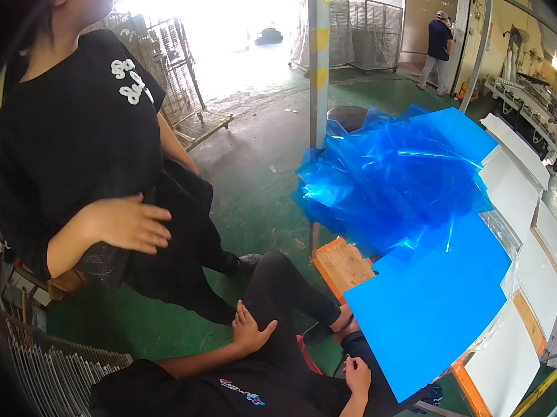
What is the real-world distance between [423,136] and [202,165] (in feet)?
5.968

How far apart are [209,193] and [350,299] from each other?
1.451 ft

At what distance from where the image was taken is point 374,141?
1.499ft

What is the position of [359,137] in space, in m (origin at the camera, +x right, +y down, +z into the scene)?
(0.198, -0.178, 0.480)

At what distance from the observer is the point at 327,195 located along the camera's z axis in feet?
1.421

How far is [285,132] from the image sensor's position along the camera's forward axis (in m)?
1.944

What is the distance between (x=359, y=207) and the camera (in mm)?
374

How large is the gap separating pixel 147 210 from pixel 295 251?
1.044 m

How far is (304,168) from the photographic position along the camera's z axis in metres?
0.510

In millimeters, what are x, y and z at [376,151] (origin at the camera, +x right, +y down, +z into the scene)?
(220, -131, 437)

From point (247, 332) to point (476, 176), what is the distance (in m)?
0.694

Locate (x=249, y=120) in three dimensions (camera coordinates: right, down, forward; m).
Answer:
(-0.330, -0.972, 2.193)

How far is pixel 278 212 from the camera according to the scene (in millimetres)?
1442

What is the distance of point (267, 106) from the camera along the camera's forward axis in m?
2.348

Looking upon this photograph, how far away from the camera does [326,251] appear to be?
3.582 ft

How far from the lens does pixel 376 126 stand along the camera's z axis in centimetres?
47.2

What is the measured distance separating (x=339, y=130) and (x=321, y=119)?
0.307 ft
